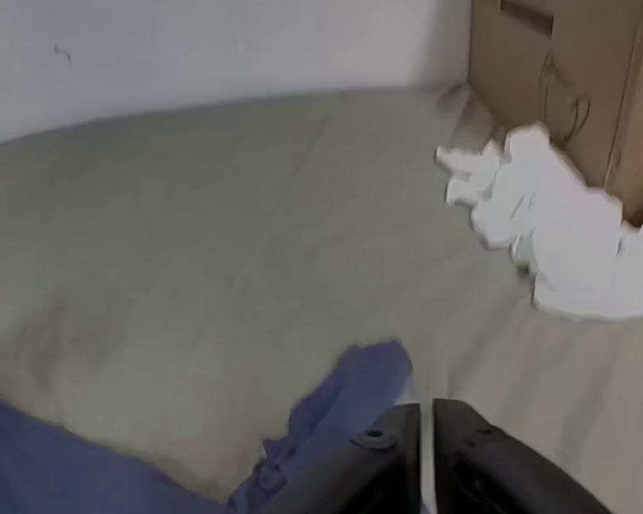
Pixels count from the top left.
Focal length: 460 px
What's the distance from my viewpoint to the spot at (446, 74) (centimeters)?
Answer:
92.9
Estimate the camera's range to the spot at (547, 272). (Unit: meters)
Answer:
0.422
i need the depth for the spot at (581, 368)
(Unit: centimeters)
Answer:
33.7
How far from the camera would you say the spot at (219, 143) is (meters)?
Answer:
0.753
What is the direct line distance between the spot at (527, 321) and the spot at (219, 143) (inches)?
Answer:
22.6
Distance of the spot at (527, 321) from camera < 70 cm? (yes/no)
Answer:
yes
